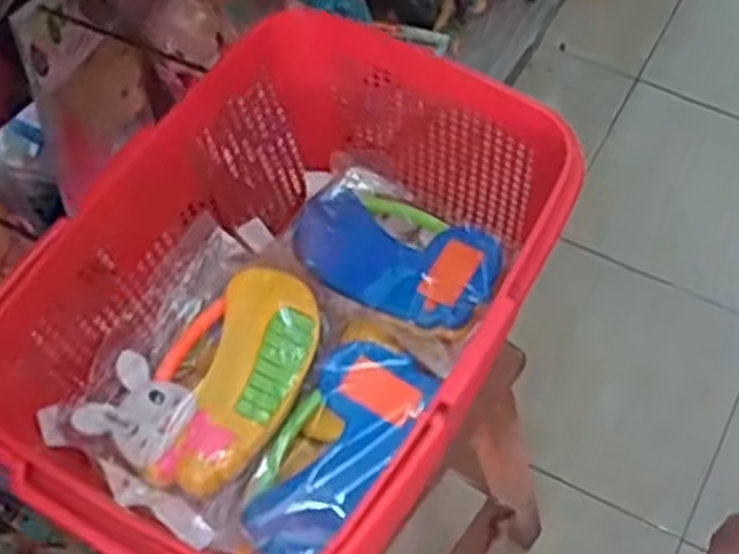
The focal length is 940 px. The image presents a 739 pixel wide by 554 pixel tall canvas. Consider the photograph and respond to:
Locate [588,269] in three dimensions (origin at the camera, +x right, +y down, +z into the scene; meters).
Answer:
(0.367, -0.012, 1.547)

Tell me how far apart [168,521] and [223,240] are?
0.742 ft

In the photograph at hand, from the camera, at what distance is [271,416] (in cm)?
70.5

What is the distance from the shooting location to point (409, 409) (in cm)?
71.8

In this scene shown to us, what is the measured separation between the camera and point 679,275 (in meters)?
1.54

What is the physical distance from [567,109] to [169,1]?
0.99 meters

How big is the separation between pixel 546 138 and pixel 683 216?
3.325 ft

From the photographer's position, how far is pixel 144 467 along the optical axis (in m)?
0.69

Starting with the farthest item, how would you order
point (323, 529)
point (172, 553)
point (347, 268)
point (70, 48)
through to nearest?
point (70, 48) → point (347, 268) → point (323, 529) → point (172, 553)

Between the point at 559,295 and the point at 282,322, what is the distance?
871mm

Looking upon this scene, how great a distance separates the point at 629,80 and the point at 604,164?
0.28 m

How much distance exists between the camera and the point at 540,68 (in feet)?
5.80

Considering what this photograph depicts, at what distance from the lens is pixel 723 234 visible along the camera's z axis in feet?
5.11

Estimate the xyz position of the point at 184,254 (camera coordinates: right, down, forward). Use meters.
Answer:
(-0.145, -0.017, 0.766)

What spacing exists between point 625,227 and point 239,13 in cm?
79.2

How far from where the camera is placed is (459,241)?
77.0 centimetres

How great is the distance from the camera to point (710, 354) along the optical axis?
1486 mm

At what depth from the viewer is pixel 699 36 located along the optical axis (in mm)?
1953

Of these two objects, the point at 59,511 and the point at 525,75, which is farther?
the point at 525,75

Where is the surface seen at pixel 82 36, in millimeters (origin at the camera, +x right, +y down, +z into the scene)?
(-277, -234, 959)

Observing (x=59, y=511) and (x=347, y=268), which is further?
(x=347, y=268)

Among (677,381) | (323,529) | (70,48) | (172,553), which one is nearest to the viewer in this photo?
(172,553)

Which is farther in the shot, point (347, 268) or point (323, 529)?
point (347, 268)
